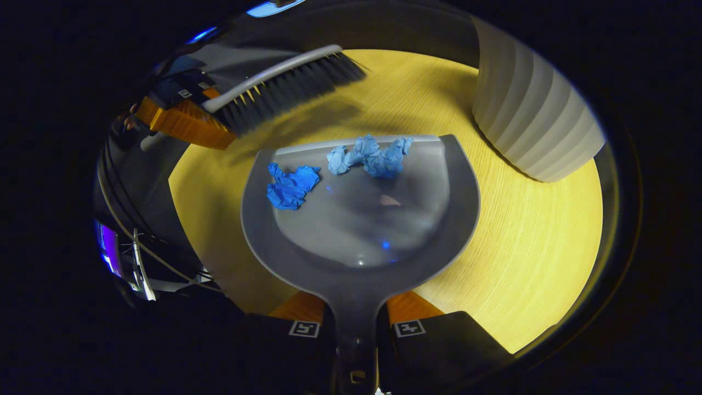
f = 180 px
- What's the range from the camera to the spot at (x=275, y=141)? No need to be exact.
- Looks like 230 mm.
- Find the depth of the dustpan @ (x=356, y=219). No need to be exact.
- Its depth is about 156 mm.
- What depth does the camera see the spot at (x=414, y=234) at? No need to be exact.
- I'd estimate 143 mm.
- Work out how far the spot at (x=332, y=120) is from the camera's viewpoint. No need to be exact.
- That's 216 mm.
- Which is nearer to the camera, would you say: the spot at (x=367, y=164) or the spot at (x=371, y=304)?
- The spot at (x=371, y=304) sits closer.
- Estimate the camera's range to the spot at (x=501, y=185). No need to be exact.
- About 135 mm from the camera.
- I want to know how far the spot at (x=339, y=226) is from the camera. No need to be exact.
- Somewhere near 156 mm.
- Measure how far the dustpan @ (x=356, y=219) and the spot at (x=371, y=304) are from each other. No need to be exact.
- Around 84 mm, point to point.
